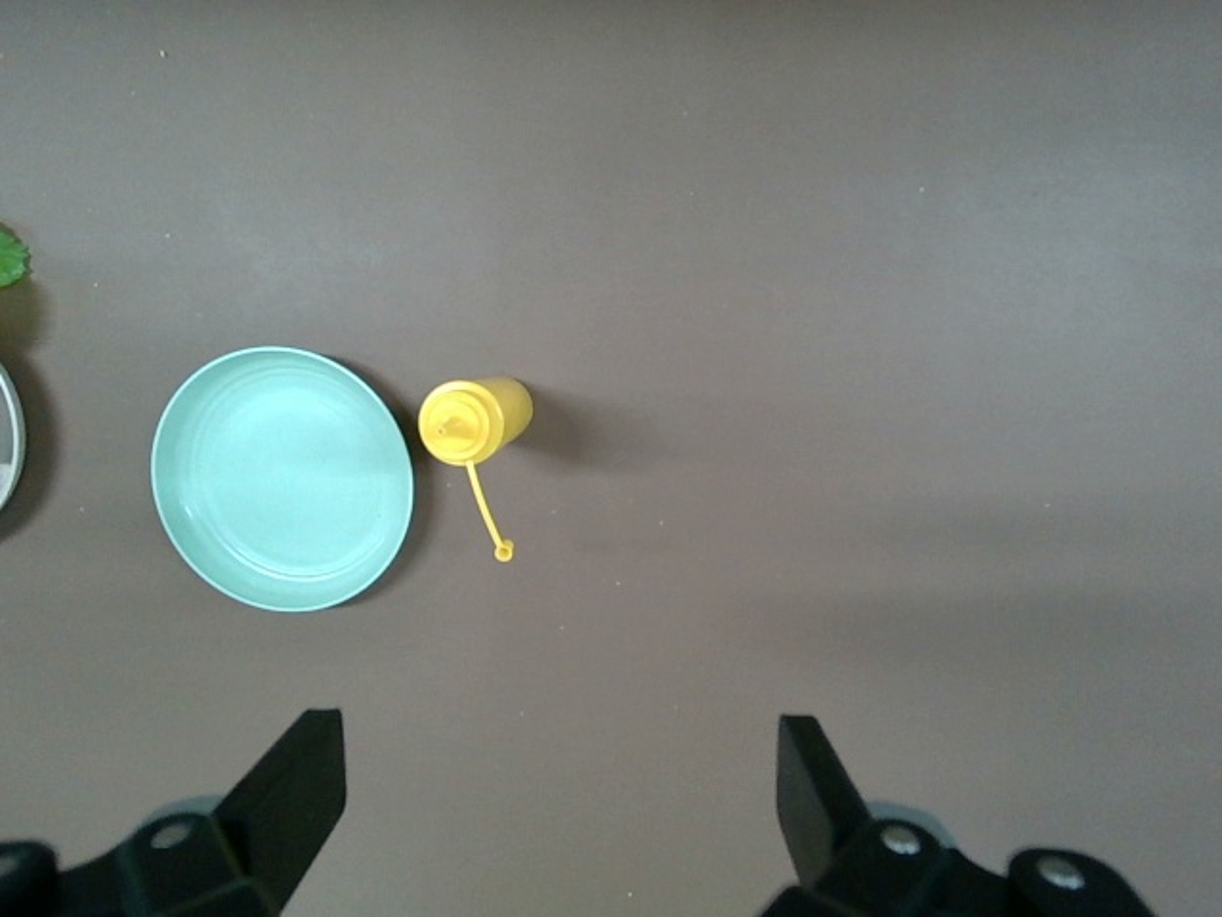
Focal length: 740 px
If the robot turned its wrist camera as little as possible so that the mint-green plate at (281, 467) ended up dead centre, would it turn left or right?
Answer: left
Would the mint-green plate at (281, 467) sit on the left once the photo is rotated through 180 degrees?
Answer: no
